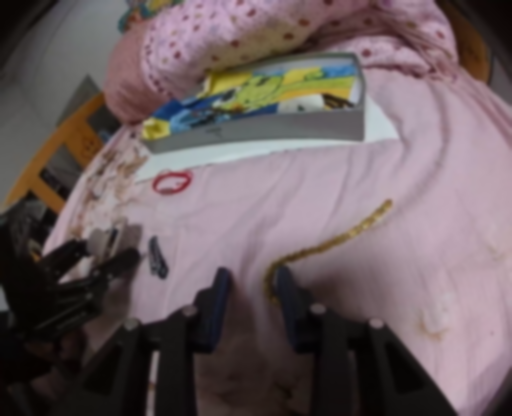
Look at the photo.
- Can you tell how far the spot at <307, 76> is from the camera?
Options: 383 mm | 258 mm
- 258 mm
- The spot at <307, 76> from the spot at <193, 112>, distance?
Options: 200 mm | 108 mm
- 200 mm
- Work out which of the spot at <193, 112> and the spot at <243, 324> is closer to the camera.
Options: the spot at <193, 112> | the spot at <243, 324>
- the spot at <243, 324>
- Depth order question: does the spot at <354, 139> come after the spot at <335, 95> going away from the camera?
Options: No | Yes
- No
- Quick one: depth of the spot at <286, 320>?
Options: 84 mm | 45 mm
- 84 mm
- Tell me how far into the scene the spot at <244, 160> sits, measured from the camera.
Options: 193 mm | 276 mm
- 193 mm
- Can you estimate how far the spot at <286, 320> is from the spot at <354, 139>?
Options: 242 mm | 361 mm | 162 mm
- 162 mm
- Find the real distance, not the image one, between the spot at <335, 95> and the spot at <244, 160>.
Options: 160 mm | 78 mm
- 160 mm
